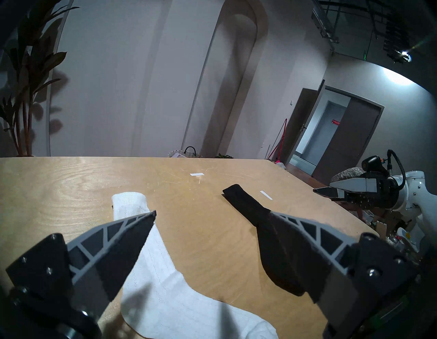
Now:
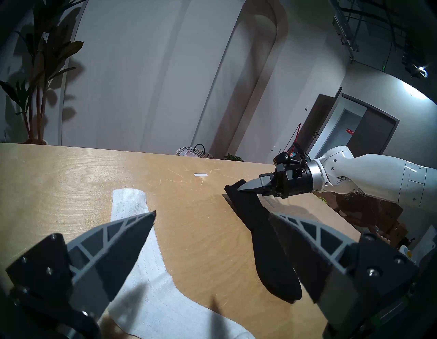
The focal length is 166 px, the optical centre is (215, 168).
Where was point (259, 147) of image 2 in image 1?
[249, 145]
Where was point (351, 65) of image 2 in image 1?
[332, 57]
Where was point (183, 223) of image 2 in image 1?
[187, 222]
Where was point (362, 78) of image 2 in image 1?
[344, 69]
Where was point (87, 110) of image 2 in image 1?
[74, 121]
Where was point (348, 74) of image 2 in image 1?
[330, 66]
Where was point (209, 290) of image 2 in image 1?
[221, 284]
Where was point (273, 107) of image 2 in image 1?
[259, 104]
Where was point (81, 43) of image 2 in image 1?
[64, 54]
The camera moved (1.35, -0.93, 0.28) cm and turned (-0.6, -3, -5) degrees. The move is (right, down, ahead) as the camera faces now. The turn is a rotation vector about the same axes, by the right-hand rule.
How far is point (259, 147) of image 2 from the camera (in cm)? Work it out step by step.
Match in image 1: (249, 145)
Lens distortion: small
Corrected for the turn = (249, 145) rotated by (0.6, 3, 5) degrees = (260, 146)
Disparity in x = 260 - 259 = 1 px, too small to triangulate
Depth: about 273.4 cm
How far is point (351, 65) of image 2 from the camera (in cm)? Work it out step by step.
Match in image 1: (332, 57)
Lens distortion: too large to triangulate
Depth: about 327.4 cm
